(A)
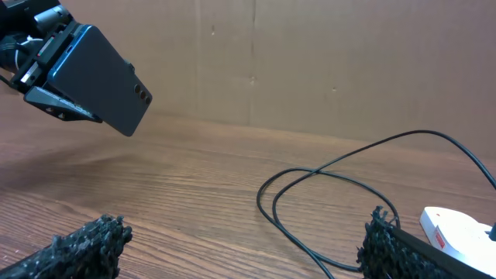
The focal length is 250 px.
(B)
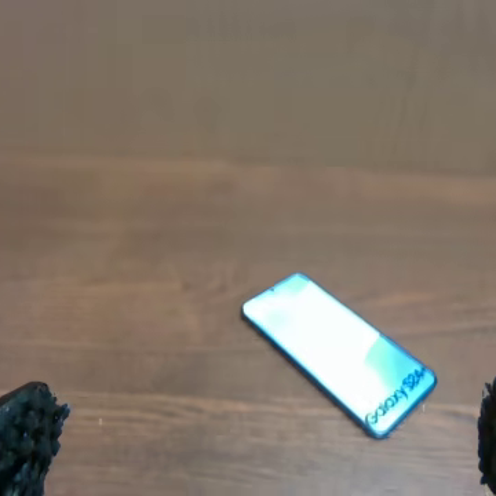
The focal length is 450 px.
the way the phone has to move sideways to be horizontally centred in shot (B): left.
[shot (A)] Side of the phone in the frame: left.
